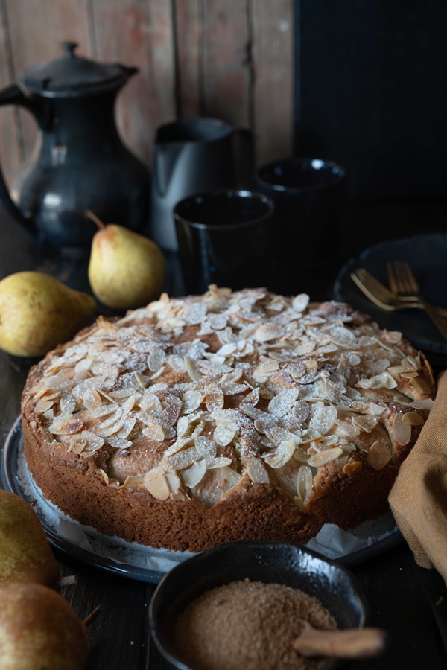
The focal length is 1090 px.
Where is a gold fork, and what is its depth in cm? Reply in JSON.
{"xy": [381, 292], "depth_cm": 84.1}
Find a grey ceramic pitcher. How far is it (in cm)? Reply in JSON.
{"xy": [195, 168], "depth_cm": 94.6}
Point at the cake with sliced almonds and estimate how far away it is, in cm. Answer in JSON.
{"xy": [224, 420], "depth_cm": 64.7}
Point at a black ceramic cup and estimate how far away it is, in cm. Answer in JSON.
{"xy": [304, 220], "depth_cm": 90.5}
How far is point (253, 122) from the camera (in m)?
1.075
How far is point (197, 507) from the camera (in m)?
0.620
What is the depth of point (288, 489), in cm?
62.8
